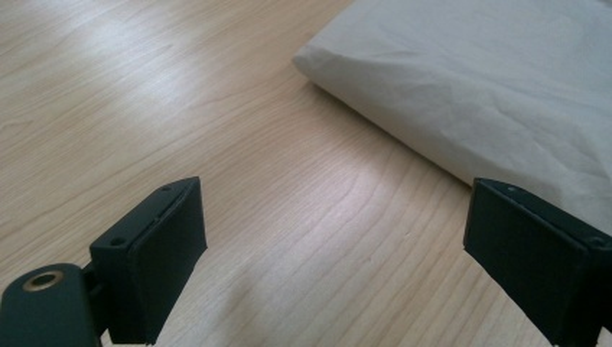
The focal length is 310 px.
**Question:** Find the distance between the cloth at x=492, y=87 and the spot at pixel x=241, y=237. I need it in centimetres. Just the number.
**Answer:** 12.2

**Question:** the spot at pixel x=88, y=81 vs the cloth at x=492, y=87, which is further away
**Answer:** spot at pixel x=88, y=81

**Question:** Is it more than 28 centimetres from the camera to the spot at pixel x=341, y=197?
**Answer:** no

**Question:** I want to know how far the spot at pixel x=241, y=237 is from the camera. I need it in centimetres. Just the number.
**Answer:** 13.5

